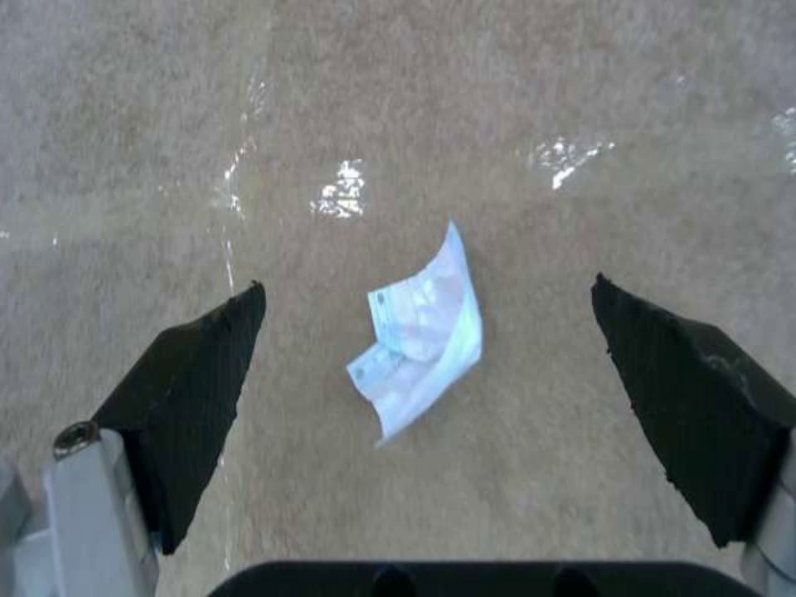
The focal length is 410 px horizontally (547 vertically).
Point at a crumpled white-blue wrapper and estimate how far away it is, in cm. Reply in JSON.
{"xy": [424, 333], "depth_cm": 32.0}
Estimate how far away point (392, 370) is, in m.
0.316
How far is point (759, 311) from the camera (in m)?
0.292
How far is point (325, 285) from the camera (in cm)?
34.6
